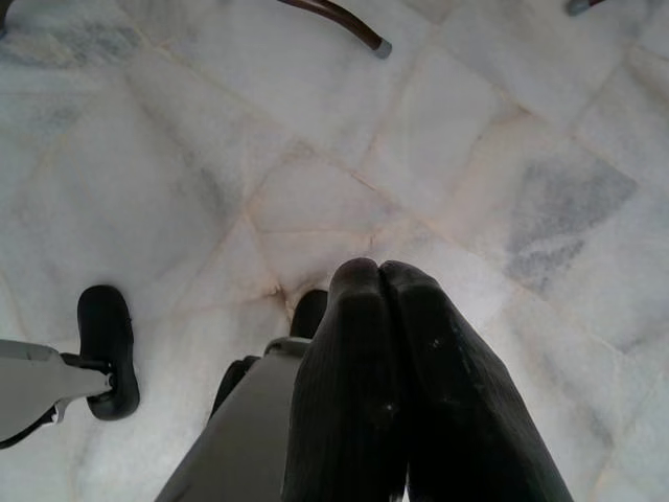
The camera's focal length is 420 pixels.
- Could you estimate how far pixel (281, 281) is from the camera, in millimeters? Answer in JSON.
- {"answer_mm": 644}
- From where this photo was taken, how far away is pixel (39, 175), in millimeters? Answer in JSON.
- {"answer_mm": 653}
- From this vantage point, how far off is pixel (610, 412), in millimeters? Answer in JSON.
- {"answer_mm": 644}
- Give the depth of pixel (17, 190) relative to the camera. In millimeters, please. Answer in JSON.
- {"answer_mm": 650}
- need distance pixel (281, 281) to pixel (122, 398)
In millimeters, please. Answer in JSON.
- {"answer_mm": 278}
